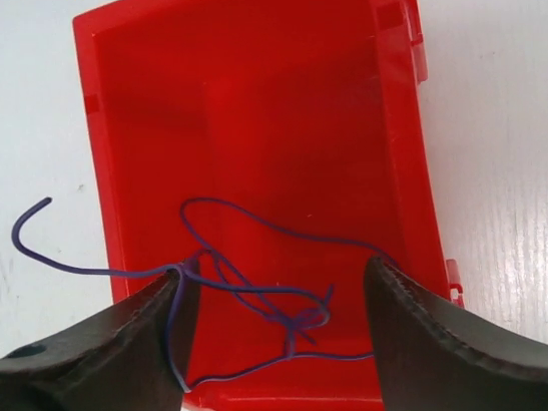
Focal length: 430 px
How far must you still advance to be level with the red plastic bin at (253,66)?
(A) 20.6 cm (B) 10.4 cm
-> B
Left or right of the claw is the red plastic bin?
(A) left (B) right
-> A
